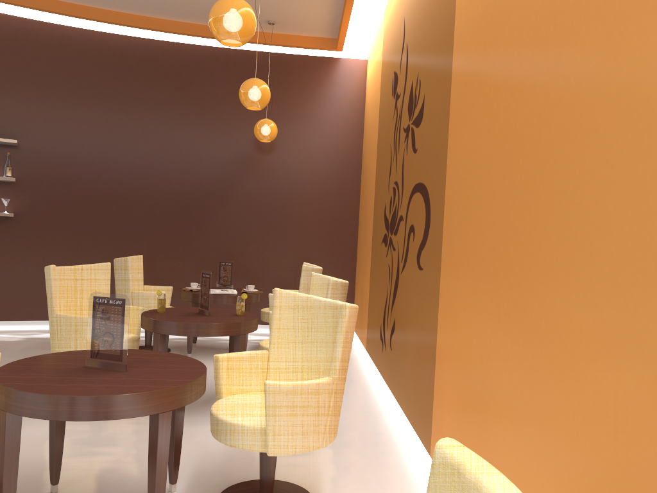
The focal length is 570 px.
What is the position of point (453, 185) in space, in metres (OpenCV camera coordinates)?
(0.67, -0.32, 3.05)

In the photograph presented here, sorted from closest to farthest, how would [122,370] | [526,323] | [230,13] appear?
[526,323] < [122,370] < [230,13]

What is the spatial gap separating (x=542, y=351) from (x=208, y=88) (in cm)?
665

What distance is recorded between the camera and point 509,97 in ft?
7.49

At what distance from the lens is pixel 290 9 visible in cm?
673

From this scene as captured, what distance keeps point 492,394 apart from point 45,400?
1710 mm

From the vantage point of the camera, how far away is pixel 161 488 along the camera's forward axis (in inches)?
89.0

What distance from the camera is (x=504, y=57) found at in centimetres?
237

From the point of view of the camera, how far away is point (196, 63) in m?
7.57

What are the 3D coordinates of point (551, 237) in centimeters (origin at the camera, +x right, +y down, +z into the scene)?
(72, -3, 184)

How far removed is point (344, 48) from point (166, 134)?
2.63 metres

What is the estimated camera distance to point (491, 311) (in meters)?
2.36

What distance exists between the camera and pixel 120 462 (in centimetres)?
317

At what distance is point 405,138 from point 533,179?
105 inches

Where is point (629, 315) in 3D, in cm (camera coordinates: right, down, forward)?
(73, 17, 138)

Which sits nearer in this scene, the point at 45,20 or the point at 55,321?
the point at 55,321

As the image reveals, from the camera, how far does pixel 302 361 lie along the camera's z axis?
3072mm

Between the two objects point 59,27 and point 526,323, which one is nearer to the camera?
point 526,323

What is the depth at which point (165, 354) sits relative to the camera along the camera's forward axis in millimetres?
2883

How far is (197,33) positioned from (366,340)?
447 cm

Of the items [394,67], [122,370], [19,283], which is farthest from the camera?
[19,283]

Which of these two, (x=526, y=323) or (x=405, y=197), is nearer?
(x=526, y=323)

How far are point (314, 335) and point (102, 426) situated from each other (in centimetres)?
171
